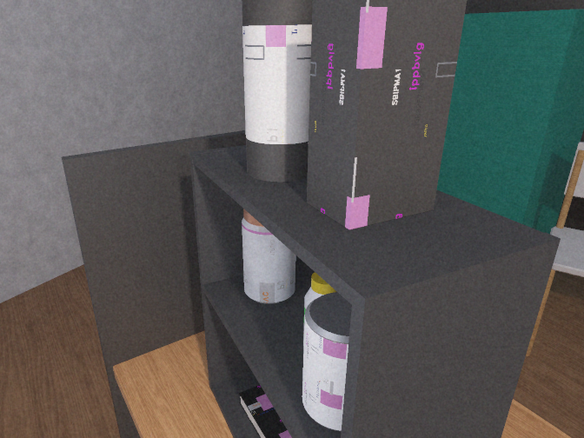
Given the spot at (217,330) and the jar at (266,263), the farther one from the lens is the spot at (217,330).
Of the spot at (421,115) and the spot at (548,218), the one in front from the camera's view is the spot at (421,115).
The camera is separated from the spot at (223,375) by 28.0 inches.
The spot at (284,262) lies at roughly 22.0 inches from the camera.
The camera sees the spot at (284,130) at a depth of 16.8 inches.
